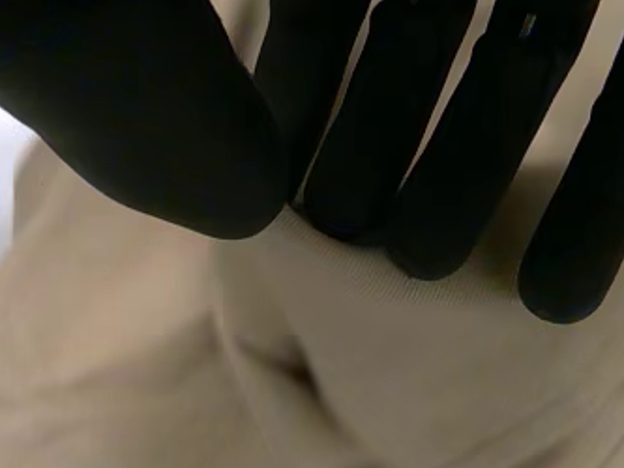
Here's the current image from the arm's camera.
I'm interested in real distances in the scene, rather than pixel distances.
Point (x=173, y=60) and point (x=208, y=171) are 1.6 cm apart.
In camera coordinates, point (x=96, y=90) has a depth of 7.5 cm.
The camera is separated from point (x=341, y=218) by 13.2 cm.
